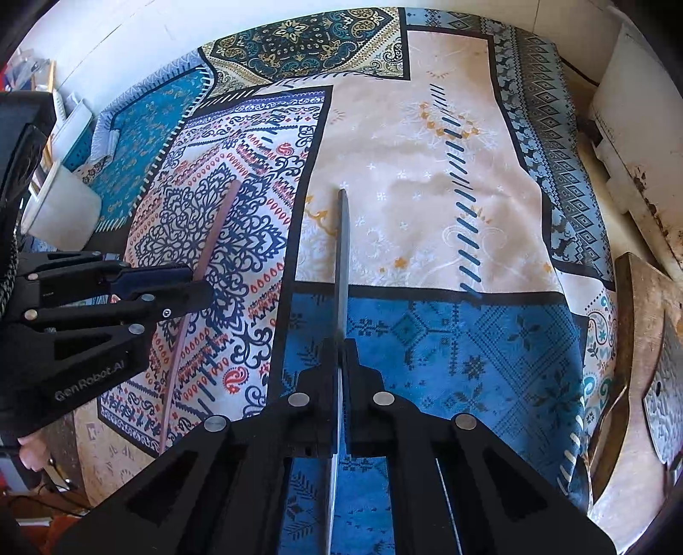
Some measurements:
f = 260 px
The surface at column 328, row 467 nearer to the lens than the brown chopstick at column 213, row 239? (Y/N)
Y

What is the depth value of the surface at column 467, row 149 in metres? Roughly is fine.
roughly 0.16 m

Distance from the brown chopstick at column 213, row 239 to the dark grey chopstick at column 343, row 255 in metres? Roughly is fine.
roughly 0.09 m

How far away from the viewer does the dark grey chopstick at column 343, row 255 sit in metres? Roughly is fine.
roughly 0.14 m

